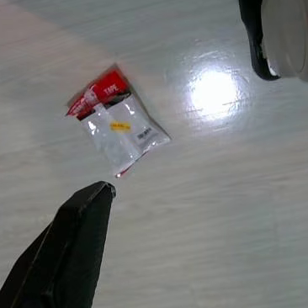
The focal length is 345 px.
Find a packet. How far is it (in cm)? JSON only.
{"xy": [114, 119], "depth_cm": 59.4}
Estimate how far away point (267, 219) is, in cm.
72.1
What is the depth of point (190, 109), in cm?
59.8
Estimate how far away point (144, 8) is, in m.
0.509
